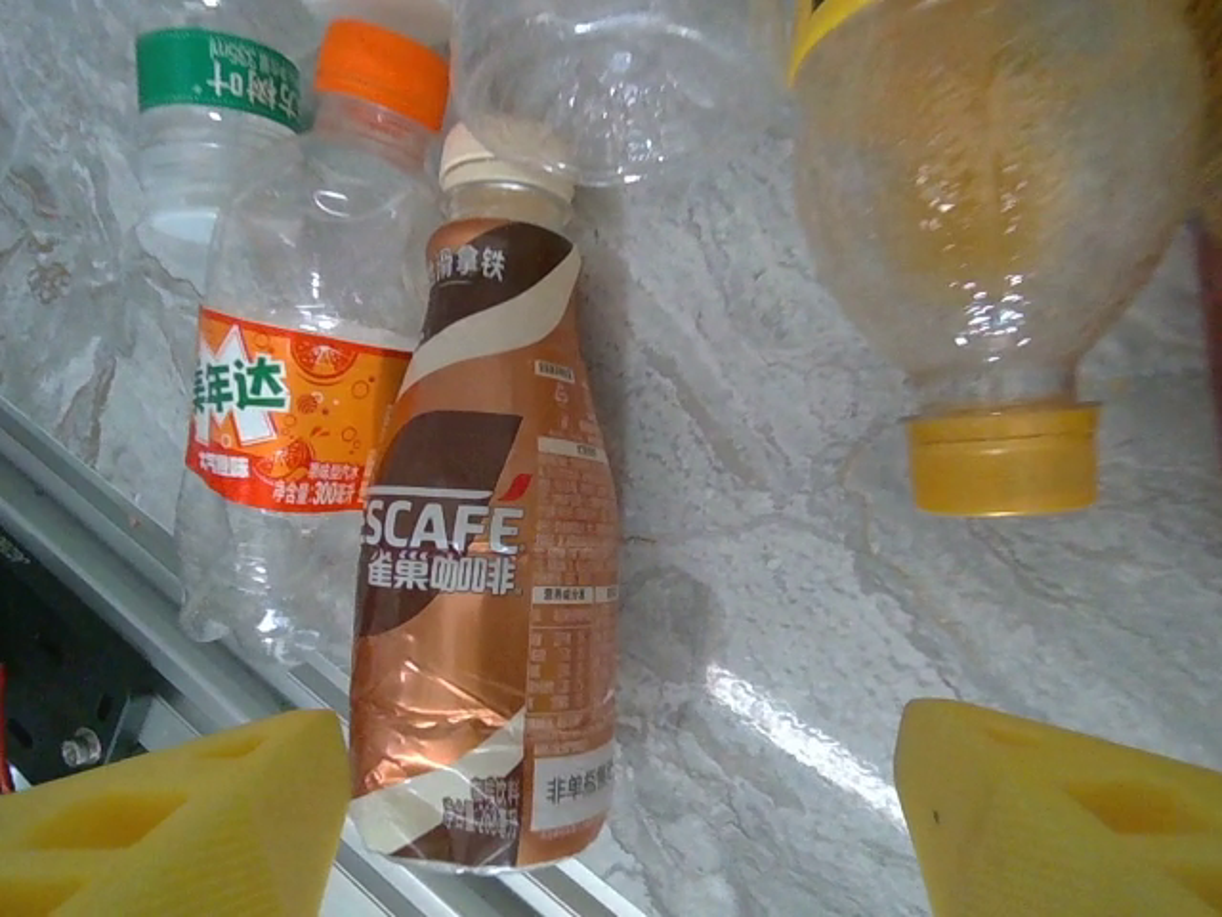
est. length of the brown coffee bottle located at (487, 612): 15.0 centimetres.
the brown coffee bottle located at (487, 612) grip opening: 5.3 centimetres.
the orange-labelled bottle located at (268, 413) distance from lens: 16.5 centimetres.
